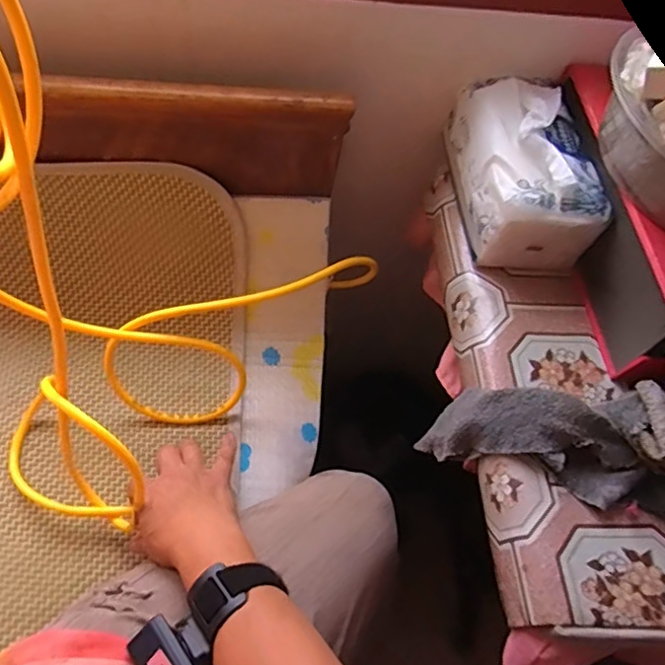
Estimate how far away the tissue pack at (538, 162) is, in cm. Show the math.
Opposite edges: (525, 79), (525, 270)
Physical span ≈ 16.9 cm
Apparent span = 270 − 79 = 191 px
Focal length ≈ 580 px
Depth = focal length × physical span / apparent span = 580 × 16.9 / 191 = 51.3 cm
